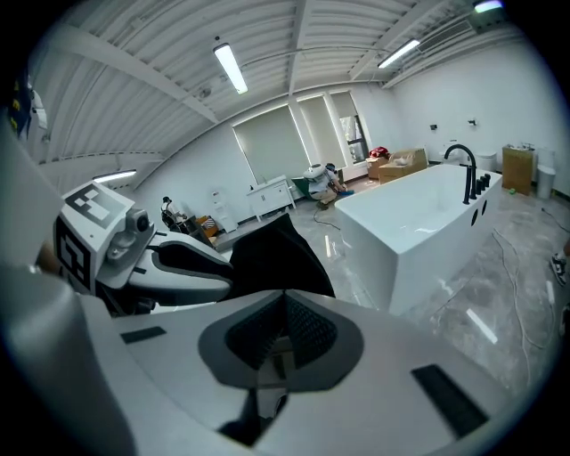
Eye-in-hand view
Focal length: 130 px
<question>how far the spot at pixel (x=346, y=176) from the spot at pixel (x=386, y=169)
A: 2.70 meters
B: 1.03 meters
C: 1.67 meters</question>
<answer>C: 1.67 meters</answer>
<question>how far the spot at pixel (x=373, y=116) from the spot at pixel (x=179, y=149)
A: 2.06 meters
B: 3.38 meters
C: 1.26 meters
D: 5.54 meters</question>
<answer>D: 5.54 meters</answer>
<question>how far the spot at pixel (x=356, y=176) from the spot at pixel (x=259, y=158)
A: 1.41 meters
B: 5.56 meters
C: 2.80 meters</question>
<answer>C: 2.80 meters</answer>
